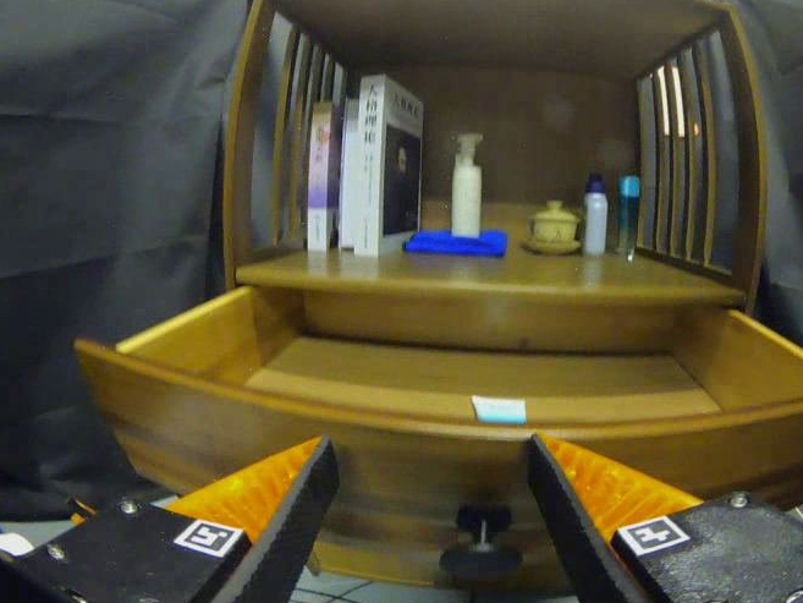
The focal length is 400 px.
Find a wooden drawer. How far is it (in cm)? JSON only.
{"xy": [220, 360], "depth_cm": 32.1}
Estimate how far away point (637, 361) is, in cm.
42.5
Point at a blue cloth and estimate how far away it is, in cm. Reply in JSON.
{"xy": [433, 241], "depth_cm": 55.3}
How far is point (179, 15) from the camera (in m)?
0.739
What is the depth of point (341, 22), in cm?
43.4
